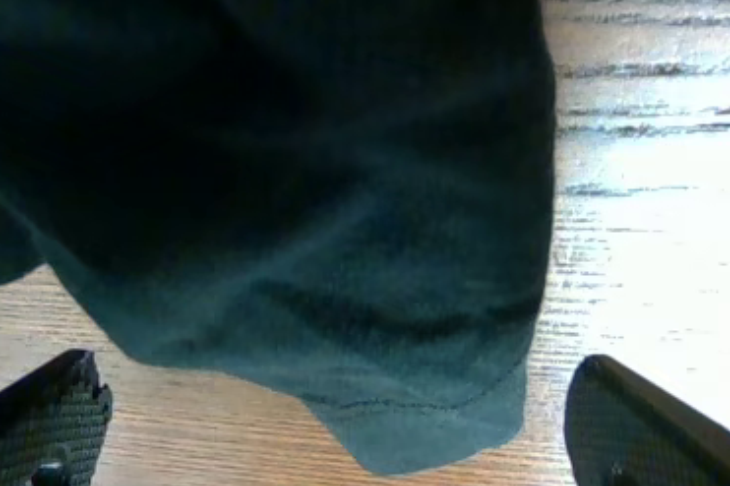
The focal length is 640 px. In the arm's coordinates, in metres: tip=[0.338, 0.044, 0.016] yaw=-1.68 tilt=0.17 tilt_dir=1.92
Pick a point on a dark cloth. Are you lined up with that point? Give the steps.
Dark cloth: at (286, 150)
Spot straight below the gripper: (337, 366)
Offset right in the picture ≈ -0.007 m
Offset up in the picture ≈ 0.037 m
Picture right, in the arm's axes = (cos(yaw), sin(yaw)) = (cos(-1.68), sin(-1.68)) = (-0.109, -0.994)
Picture up, in the arm's axes = (-sin(yaw), cos(yaw)) = (0.994, -0.109)
Move = offset right × picture right + offset up × picture up = -0.007 × (-0.109, -0.994) + 0.037 × (0.994, -0.109) = (0.038, 0.003) m
Target = tip + move = (0.338, 0.044) + (0.038, 0.003) = (0.376, 0.047) m
Distance to move = √(0.038² + 0.003²) = 0.038 m
Lined up (within 0.02 m)? 0.038 ≥ 0.02, so no
